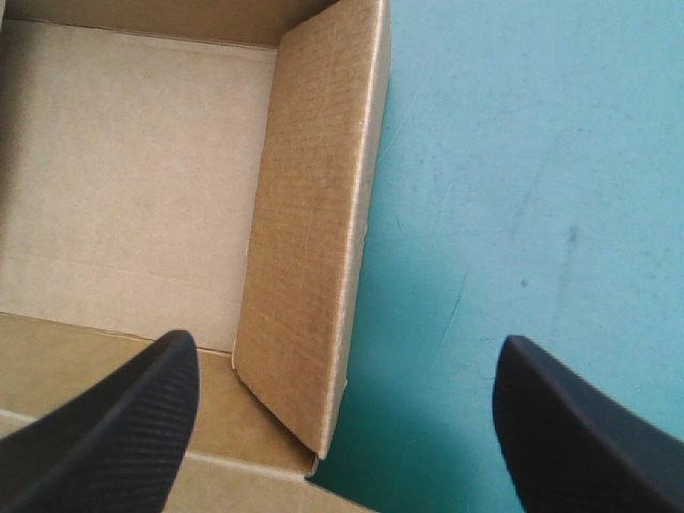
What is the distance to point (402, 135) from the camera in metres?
0.305

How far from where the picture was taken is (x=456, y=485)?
28.7cm

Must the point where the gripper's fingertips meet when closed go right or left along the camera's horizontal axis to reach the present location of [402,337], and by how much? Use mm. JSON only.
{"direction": "right", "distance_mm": 33}

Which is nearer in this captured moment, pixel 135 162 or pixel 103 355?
pixel 103 355

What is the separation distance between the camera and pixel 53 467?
6.7 centimetres

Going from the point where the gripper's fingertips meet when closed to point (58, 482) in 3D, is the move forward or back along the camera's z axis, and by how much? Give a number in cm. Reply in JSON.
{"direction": "back", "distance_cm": 5.7}

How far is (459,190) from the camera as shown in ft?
0.979

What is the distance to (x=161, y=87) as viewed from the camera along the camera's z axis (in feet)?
1.048

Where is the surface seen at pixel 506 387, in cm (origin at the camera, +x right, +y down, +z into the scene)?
(3.5, 3.3, 11.3)

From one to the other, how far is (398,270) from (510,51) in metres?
0.140

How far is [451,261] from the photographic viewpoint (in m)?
0.296

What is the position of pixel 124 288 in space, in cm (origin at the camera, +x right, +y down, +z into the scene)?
(-12.7, 3.3, 31.3)

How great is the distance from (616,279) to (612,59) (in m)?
0.122

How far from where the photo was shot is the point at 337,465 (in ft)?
0.966

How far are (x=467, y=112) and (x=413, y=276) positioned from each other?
9.8 cm

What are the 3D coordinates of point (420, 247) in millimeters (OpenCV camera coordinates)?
(45, 9, 298)

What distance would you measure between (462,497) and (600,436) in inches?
9.32

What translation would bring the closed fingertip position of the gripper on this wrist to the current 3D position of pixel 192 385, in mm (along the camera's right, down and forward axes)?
(-34, 2, -4)

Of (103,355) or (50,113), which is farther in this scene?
(50,113)

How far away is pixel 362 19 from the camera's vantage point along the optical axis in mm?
207

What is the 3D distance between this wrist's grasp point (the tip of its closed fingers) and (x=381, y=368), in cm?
18.0

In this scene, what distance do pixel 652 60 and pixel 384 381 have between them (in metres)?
0.231

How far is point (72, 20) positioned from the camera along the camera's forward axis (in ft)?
1.056

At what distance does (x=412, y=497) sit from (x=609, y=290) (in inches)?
6.09
